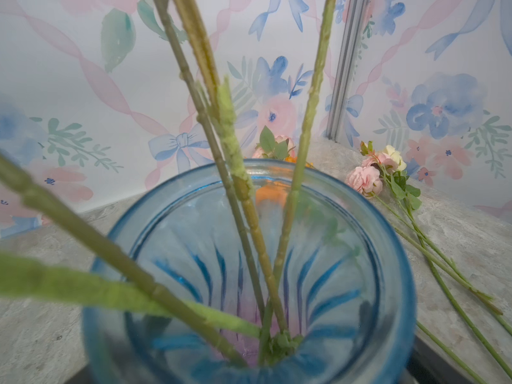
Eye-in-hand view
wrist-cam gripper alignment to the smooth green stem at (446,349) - Right 207 mm, down 168 mm
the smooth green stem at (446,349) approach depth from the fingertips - 82 mm
